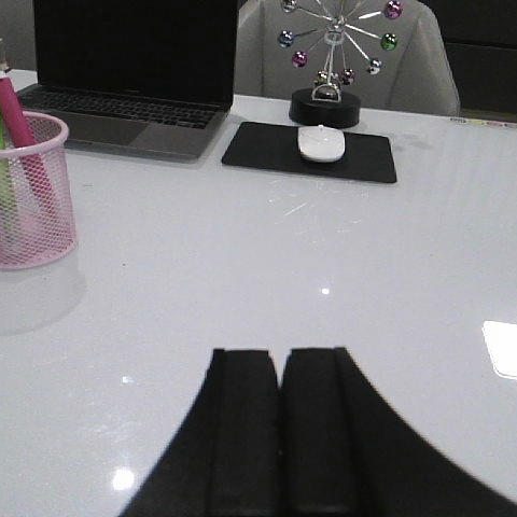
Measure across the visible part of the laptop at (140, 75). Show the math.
Real span ≈ 29.5 cm
Edges: (38, 69), (233, 81)
Span in the image = √((233 − 38)² + (81 − 69)²) = 195 px
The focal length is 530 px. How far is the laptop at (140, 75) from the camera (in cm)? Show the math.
Distance = focal length × real span / span in the image = 530 × 29.5 / 195 = 80.2 cm
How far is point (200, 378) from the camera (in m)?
0.33
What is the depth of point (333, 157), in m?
0.62
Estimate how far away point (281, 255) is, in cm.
46.1
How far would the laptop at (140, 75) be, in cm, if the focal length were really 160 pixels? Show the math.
Distance = focal length × real span / span in the image = 160 × 29.5 / 195 = 24.2 cm
